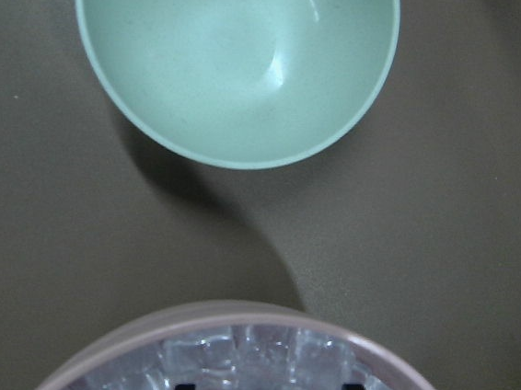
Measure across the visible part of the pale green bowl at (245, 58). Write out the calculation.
Actual span ≈ 12.6 cm
Edges: (90, 60), (391, 60)
Span in the image = 391 − 90 = 301 px
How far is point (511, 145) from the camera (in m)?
0.266
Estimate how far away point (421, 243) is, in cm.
25.7
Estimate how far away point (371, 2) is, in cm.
19.5
